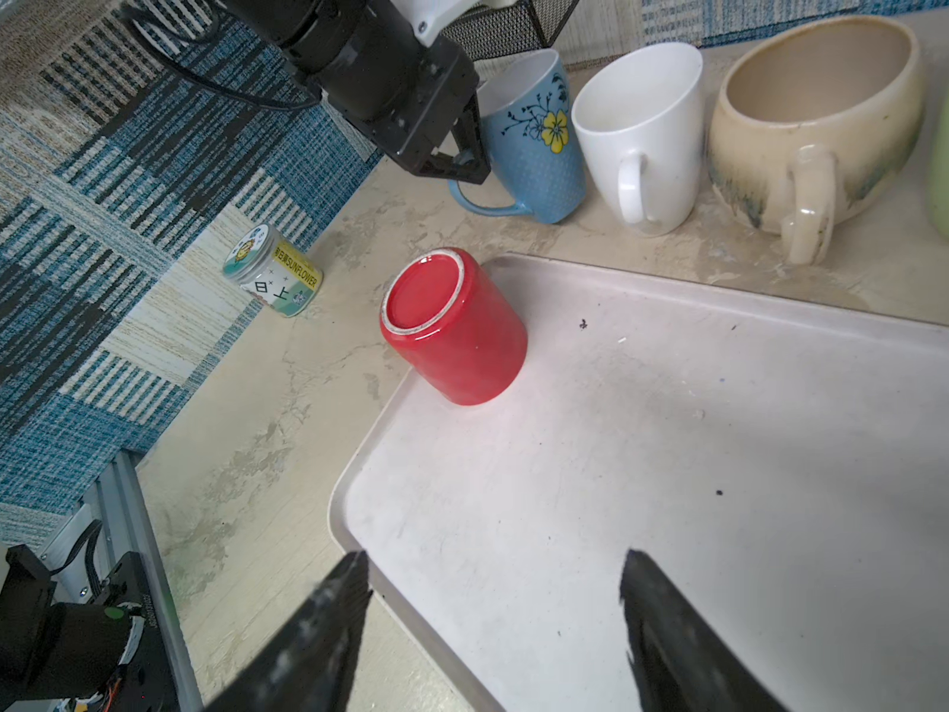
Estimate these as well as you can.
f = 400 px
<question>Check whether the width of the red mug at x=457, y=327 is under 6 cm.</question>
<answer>no</answer>
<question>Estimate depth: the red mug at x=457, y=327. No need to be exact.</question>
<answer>It's roughly 11 in from the lens.</answer>
